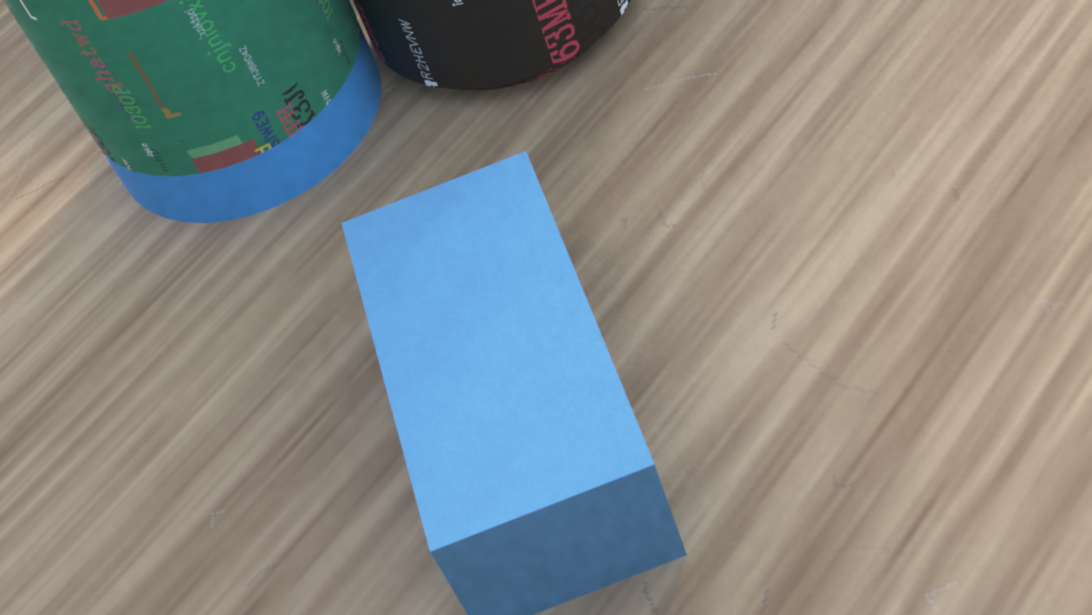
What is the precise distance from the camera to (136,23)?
0.302 meters

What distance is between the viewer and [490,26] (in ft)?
1.075

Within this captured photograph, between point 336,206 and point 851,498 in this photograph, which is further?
point 336,206

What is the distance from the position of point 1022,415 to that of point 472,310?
94 mm

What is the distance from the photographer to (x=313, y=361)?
31.0 cm

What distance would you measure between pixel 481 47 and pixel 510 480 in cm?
11.9

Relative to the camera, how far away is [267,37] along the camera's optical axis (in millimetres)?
316

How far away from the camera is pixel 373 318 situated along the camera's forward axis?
27.5 centimetres

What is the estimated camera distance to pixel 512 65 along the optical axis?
1.102ft

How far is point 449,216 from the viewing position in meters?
0.287

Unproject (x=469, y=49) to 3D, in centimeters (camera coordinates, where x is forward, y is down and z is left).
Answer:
(33.2, -5.5, 1.6)

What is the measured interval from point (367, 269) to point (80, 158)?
120 millimetres

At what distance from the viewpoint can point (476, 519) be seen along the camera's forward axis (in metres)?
0.242

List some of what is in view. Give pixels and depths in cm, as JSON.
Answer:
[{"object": "block", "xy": [506, 396], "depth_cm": 25.6}]

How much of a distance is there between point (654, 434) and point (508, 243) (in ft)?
0.140

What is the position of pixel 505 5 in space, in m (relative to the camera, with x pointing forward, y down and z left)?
(0.324, -0.062, 0.008)

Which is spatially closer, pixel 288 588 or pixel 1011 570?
pixel 1011 570

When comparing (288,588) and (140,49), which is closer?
(288,588)
